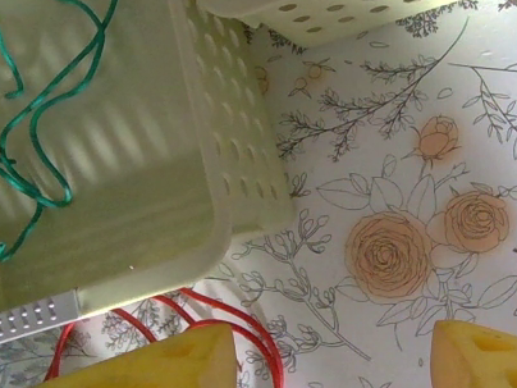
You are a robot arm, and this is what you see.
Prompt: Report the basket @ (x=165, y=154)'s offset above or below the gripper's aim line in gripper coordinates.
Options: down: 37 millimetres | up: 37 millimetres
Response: down: 37 millimetres

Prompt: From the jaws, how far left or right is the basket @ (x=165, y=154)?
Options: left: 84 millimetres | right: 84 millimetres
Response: left: 84 millimetres

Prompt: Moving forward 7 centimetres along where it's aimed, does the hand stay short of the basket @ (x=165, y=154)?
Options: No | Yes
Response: Yes

